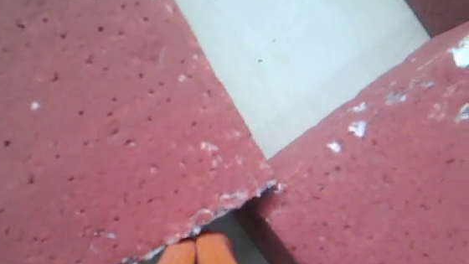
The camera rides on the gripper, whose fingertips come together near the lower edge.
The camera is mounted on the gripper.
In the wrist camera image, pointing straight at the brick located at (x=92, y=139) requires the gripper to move up.
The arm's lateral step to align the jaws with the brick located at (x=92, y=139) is 31mm to the left.
